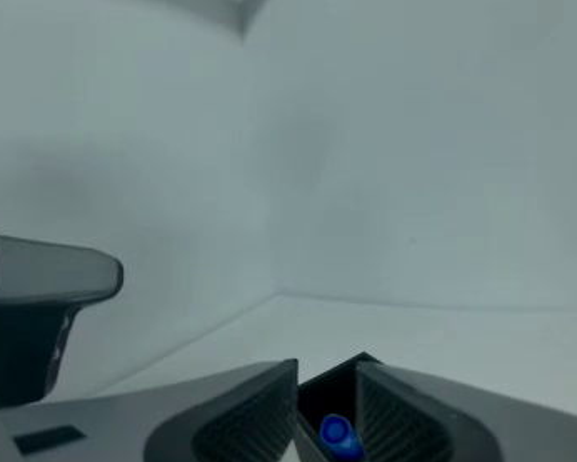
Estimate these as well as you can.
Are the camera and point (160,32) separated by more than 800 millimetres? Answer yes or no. no
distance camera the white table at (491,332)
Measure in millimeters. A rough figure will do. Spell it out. three hundred thirty-six millimetres
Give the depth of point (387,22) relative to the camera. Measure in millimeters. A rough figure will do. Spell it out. four hundred thirty-six millimetres
